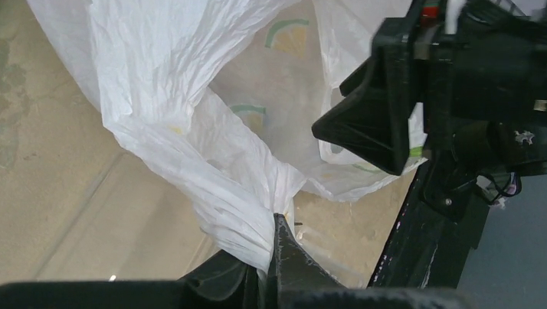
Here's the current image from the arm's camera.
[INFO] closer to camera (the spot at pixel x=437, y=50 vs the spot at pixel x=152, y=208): spot at pixel x=437, y=50
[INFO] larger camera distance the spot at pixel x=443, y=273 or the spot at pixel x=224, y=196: spot at pixel x=443, y=273
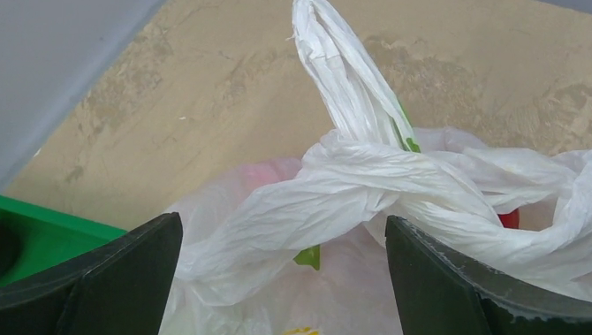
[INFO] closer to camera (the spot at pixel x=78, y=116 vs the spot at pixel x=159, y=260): spot at pixel x=159, y=260
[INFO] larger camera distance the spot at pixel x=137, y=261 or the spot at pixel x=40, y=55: spot at pixel x=40, y=55
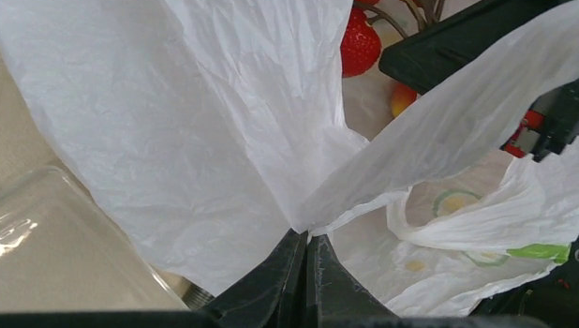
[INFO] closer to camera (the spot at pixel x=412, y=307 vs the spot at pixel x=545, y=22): spot at pixel x=545, y=22
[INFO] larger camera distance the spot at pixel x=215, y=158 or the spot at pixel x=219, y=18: spot at pixel x=215, y=158
